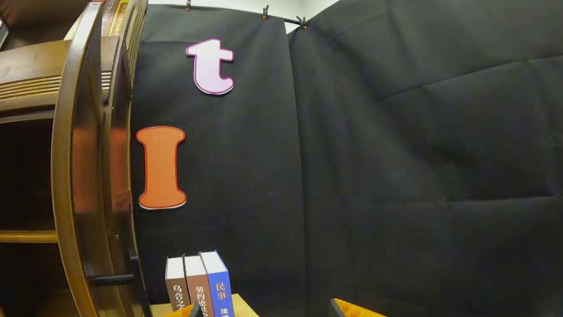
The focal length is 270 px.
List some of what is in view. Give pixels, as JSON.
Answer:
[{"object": "cabinet", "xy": [5, 93]}]

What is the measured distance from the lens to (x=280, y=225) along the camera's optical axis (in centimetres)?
106.0

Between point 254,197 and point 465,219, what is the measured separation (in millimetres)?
769

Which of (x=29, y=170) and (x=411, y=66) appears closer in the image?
(x=29, y=170)

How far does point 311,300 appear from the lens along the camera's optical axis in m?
1.01

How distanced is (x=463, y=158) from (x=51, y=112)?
93.7 centimetres

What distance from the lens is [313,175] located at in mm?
1101

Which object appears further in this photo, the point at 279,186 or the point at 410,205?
the point at 279,186

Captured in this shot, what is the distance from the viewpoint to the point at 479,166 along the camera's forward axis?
1.872 ft

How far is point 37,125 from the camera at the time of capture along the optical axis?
0.34m

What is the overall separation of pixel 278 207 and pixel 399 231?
503mm

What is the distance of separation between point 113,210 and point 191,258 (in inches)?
11.11

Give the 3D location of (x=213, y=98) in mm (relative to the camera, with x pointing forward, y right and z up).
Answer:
(1044, -275, 286)

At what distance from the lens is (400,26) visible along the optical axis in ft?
2.56

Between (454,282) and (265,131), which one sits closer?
(454,282)

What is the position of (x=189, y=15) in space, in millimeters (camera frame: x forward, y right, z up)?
(1067, -422, 809)

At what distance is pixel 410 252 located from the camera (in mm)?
705

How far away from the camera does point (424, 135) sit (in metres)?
0.72
